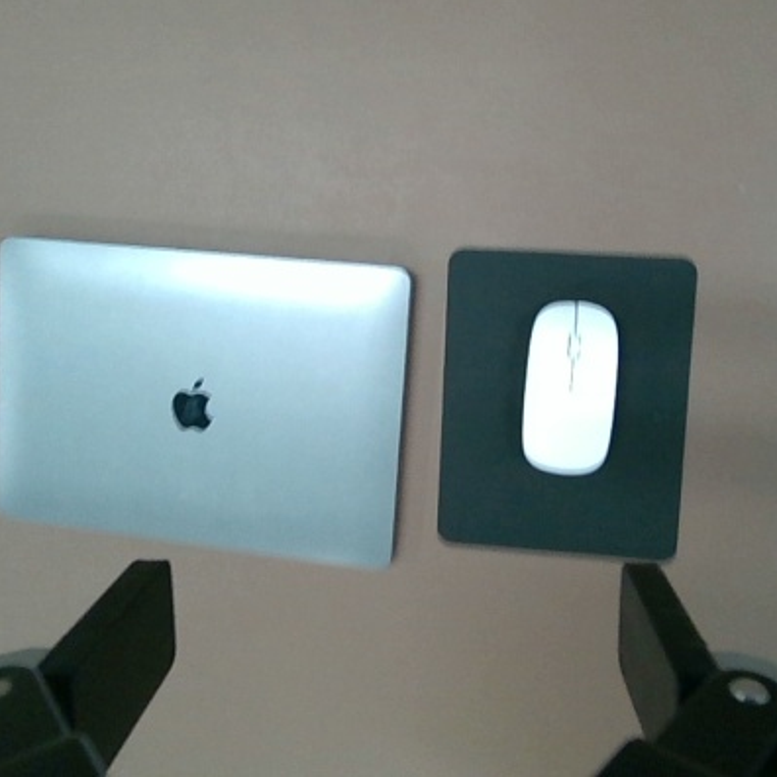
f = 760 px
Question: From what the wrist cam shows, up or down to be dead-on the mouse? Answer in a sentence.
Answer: Pointing the TCP at the mouse means moving it in the image up.

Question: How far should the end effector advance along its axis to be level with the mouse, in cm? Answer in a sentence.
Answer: Projected onto the approach axis, the distance from the fingertips to the mouse comes to 33.9 cm.

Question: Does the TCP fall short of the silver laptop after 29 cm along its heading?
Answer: yes

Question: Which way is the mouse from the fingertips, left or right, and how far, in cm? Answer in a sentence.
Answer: Relative to the jaws, the side-to-side position of the mouse is 9.6 cm to the right.

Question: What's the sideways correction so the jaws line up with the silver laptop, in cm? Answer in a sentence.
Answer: The TCP must translate sideways to align with the silver laptop, by 16.8 cm to the left.

